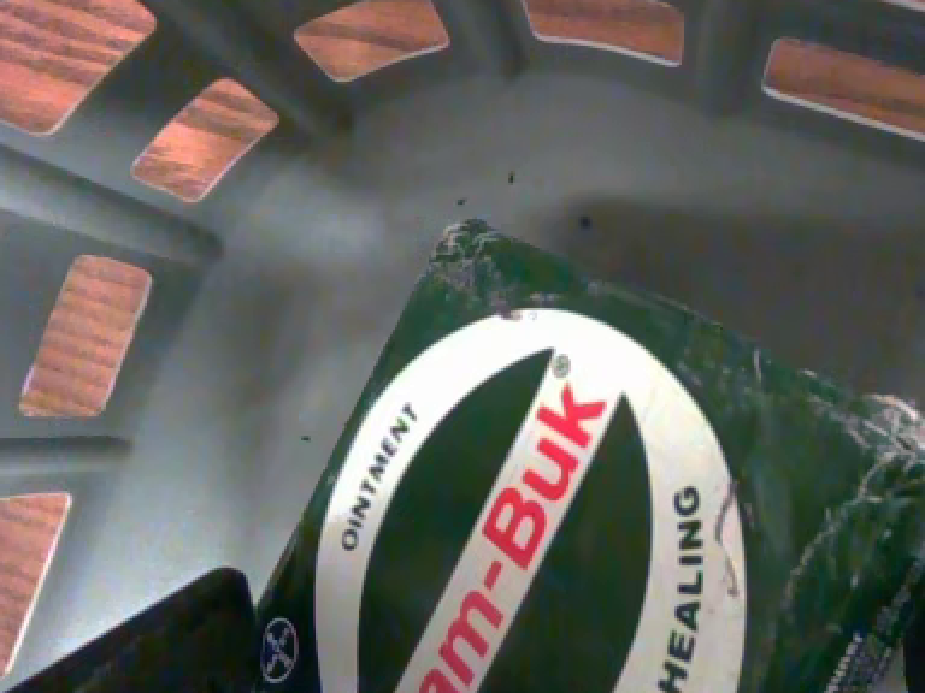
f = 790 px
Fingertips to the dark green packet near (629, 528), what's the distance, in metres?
It measures 0.027 metres.
